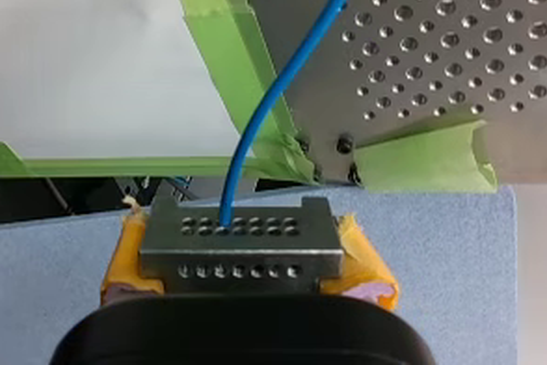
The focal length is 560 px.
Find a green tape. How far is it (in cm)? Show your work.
Position in the image: (434, 161)
Edge pixels: (363, 183), (487, 155)
Size in the image = √((487 - 363)² + (183 - 155)²) = 127 px
True size ≈ 7.8 cm
Depth = focal length × true size / size in the image = 560 × 7.8 / 127 = 34.4 cm
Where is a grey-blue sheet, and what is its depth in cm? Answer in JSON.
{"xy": [0, 287], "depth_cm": 55.3}
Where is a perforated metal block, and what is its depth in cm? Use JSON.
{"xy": [475, 34], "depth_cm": 28.2}
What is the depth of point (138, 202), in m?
1.014
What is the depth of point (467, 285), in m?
0.444
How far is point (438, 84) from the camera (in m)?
0.316
